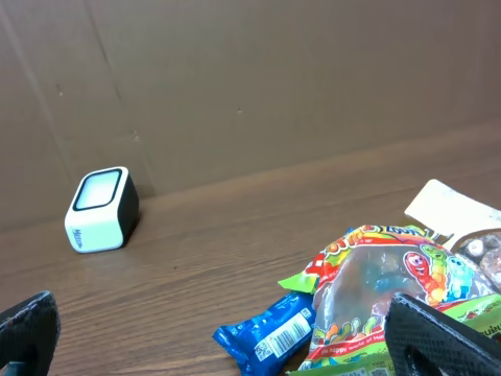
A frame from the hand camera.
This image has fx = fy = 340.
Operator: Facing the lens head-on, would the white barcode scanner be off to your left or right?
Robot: right
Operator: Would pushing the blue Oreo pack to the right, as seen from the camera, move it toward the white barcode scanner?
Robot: no
